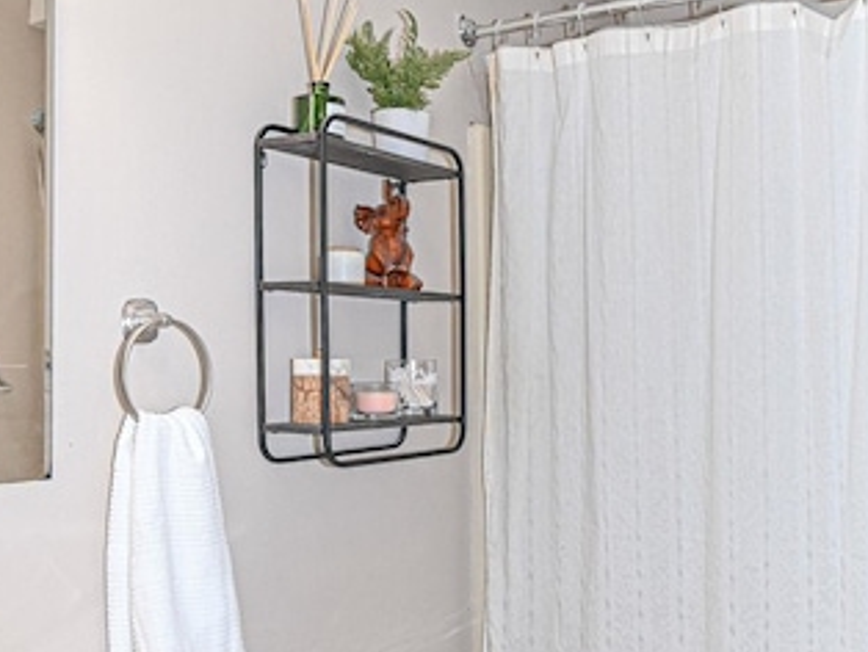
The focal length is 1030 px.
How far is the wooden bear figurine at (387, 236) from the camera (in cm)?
182.9
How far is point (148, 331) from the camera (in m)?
1.452
